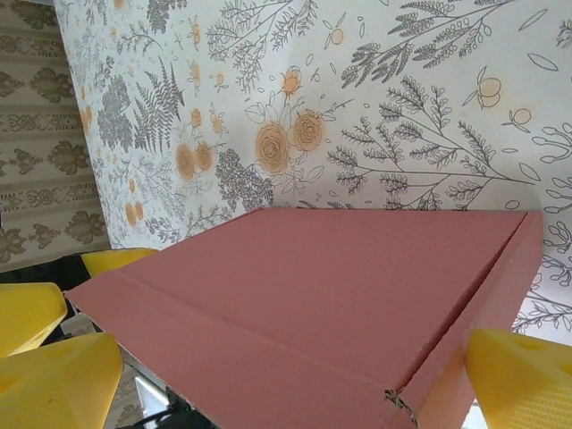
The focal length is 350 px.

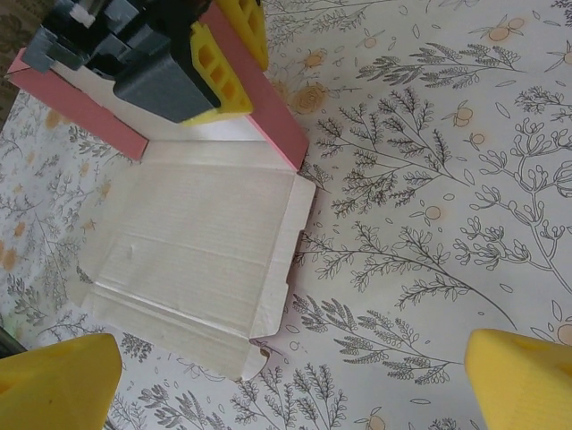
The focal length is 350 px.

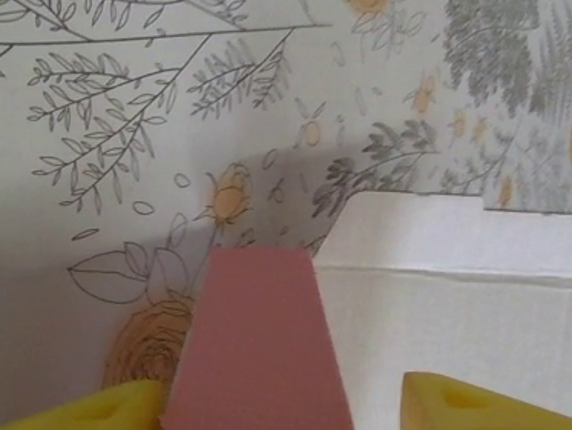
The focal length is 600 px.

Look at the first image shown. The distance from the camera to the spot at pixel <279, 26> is 251 mm.
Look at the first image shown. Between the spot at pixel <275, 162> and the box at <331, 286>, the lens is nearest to the box at <331, 286>.
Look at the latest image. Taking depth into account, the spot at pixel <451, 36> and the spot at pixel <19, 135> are 238 mm apart.
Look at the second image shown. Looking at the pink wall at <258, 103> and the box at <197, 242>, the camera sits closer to the pink wall.
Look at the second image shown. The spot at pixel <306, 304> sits 245 mm from the camera.
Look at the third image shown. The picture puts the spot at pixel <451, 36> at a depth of 306 mm.
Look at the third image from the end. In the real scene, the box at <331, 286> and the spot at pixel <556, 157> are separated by 116 mm, point to point.
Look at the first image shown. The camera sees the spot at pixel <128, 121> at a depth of 481 mm.
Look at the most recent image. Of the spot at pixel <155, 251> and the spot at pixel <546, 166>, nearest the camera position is the spot at pixel <155, 251>.
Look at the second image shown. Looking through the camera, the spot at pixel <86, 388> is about 80 mm away.
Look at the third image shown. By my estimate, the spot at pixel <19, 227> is 137 mm from the camera.
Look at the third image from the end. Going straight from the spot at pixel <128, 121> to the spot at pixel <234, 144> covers 247 mm.
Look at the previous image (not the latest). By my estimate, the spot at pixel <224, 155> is 311 mm from the camera.
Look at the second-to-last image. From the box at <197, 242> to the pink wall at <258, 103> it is 133 mm.
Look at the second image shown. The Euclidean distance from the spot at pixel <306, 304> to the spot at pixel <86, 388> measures 177 mm.
